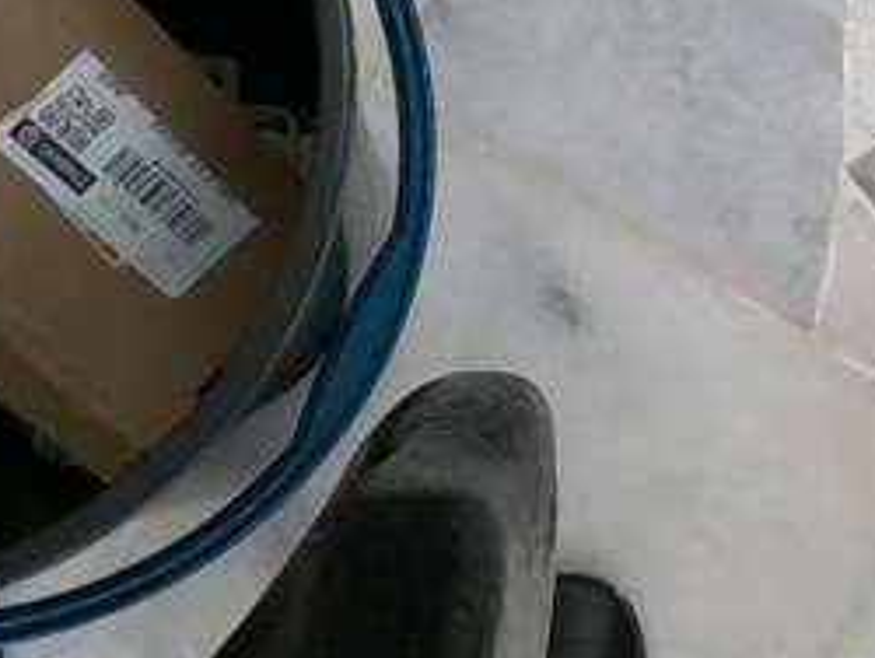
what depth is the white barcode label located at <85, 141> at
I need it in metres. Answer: Depth: 0.551 m.
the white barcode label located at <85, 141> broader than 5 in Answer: no
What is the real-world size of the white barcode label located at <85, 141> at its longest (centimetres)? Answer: It's 9.5 cm long.
